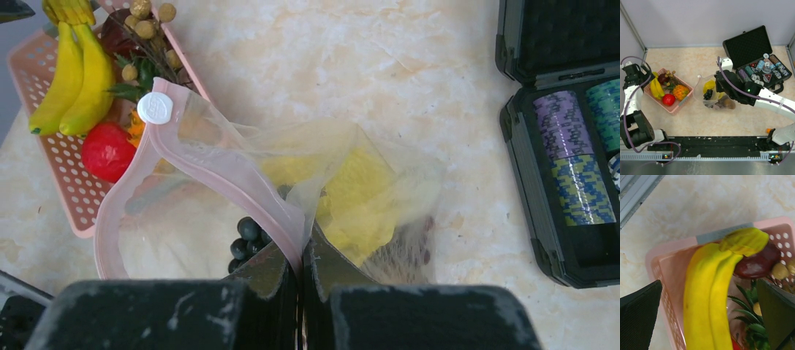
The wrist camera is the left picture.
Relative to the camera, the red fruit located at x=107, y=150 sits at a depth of 14.8 in.
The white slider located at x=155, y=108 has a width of 0.7 in.
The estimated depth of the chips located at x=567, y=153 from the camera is 12.1 in.
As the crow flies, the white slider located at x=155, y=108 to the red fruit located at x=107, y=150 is 11.2 in.
